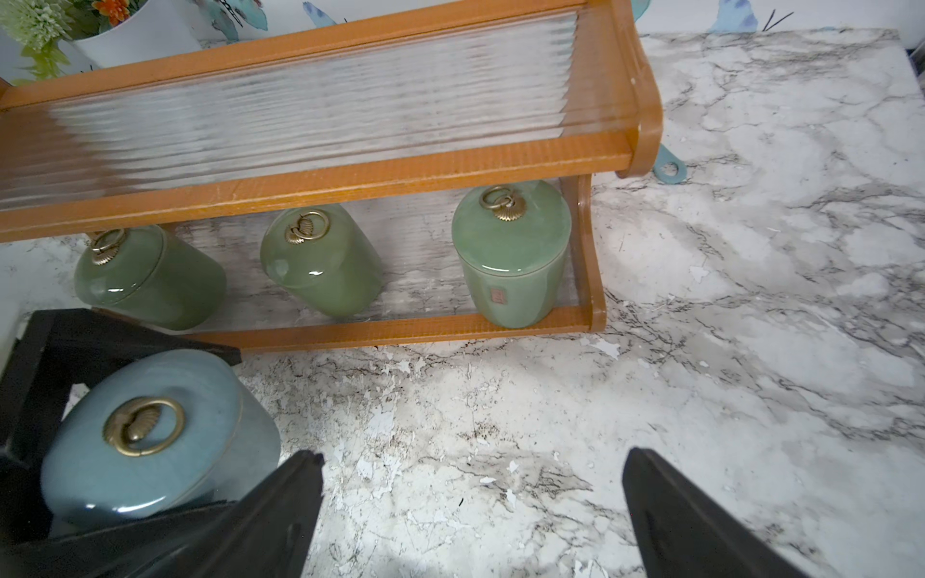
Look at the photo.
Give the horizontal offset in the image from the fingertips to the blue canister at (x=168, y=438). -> The left-right offset of the blue canister at (x=168, y=438) with respect to the end effector is 5.4 inches to the left.
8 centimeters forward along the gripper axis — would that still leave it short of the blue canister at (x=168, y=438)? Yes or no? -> No.
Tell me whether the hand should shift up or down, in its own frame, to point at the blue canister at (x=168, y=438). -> In the gripper's frame, pointing straight at the blue canister at (x=168, y=438) requires the gripper to move down.
